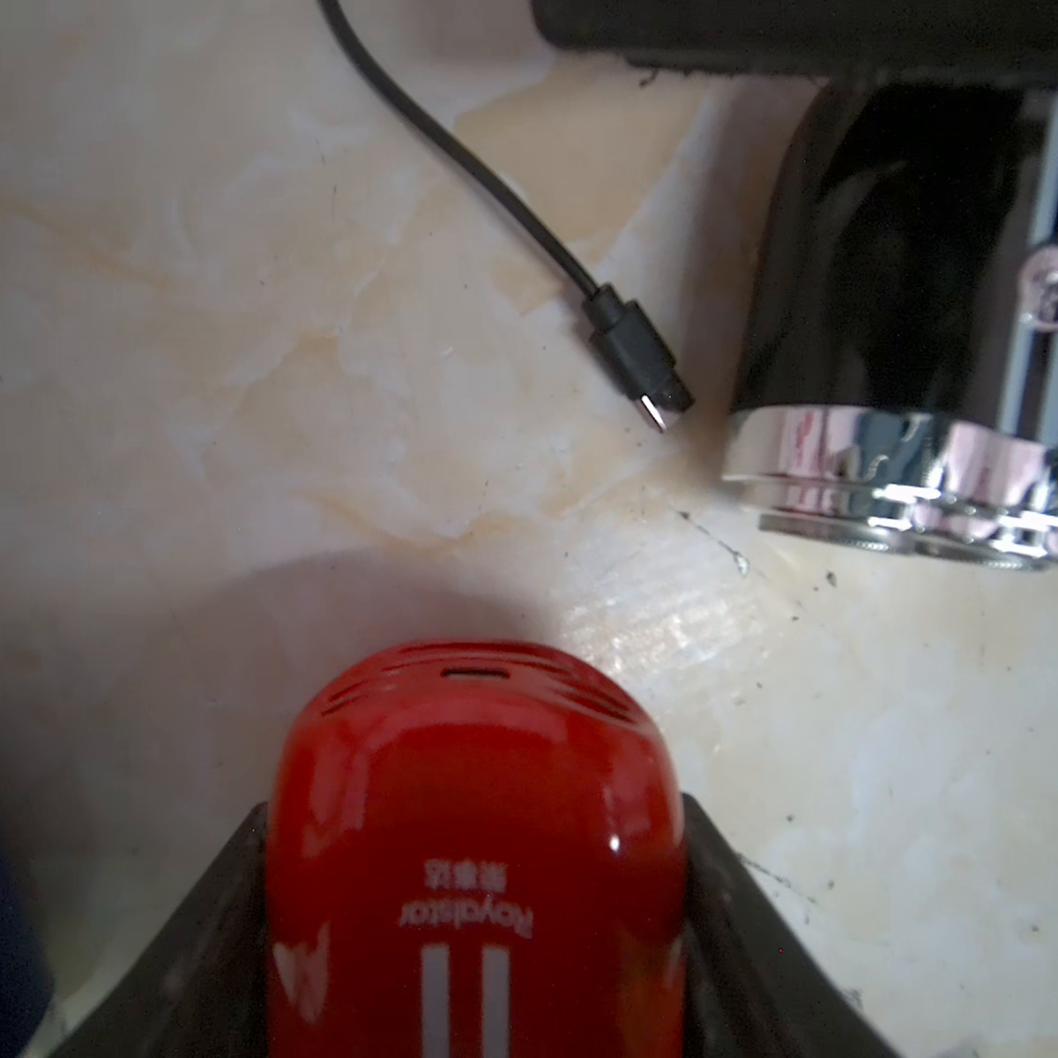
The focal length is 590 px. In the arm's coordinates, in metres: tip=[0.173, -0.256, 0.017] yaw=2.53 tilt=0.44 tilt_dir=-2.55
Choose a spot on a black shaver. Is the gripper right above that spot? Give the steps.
Black shaver: at (945, 275)
Going straight down, the gripper lands at: (458, 844)
Offset right in the picture: about 0.060 m
Offset up in the picture: about 0.079 m
Picture right, in the arm's axes = (cos(yaw), sin(yaw)) = (cos(2.53), sin(2.53)) = (-0.819, 0.574)
Picture up, in the arm's axes = (-sin(yaw), cos(yaw)) = (-0.574, -0.819)
Move = offset right * picture right + offset up * picture up = 0.060 * (-0.819, 0.574) + 0.079 * (-0.574, -0.819) = (-0.094, -0.030) m
Goal = tip + move = (0.173, -0.256) + (-0.094, -0.030) = (0.079, -0.286) m
Length of the move = sqrt((-0.094)^2 + (-0.030)^2) = 0.099 m
Lined up (within 0.02 m)? 0.099 >= 0.02, so no
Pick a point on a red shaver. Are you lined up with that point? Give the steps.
Red shaver: at (473, 752)
Going straight down, the gripper lands at: (458, 844)
Offset right in the picture: about -0.004 m
Offset up in the picture: about 0.028 m
Picture right, in the arm's axes = (cos(yaw), sin(yaw)) = (cos(2.53), sin(2.53)) = (-0.819, 0.574)
Picture up, in the arm's axes = (-sin(yaw), cos(yaw)) = (-0.574, -0.819)
Move = offset right * picture right + offset up * picture up = -0.004 * (-0.819, 0.574) + 0.028 * (-0.574, -0.819) = (-0.013, -0.025) m
Goal = tip + move = (0.173, -0.256) + (-0.013, -0.025) = (0.160, -0.281) m
Length of the move = sqrt((-0.013)^2 + (-0.025)^2) = 0.028 m
Lined up (within 0.02 m)? 0.028 >= 0.02, so no
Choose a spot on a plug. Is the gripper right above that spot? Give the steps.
Plug: at (634, 353)
Going straight down, the gripper lands at: (458, 844)
Offset right in the picture: about 0.030 m
Offset up in the picture: about 0.074 m
Picture right, in the arm's axes = (cos(yaw), sin(yaw)) = (cos(2.53), sin(2.53)) = (-0.819, 0.574)
Picture up, in the arm's axes = (-sin(yaw), cos(yaw)) = (-0.574, -0.819)
Move = offset right * picture right + offset up * picture up = 0.030 * (-0.819, 0.574) + 0.074 * (-0.574, -0.819) = (-0.067, -0.043) m
Goal = tip + move = (0.173, -0.256) + (-0.067, -0.043) = (0.106, -0.299) m
Length of the move = sqrt((-0.067)^2 + (-0.043)^2) = 0.080 m
Lined up (within 0.02 m)? 0.080 >= 0.02, so no
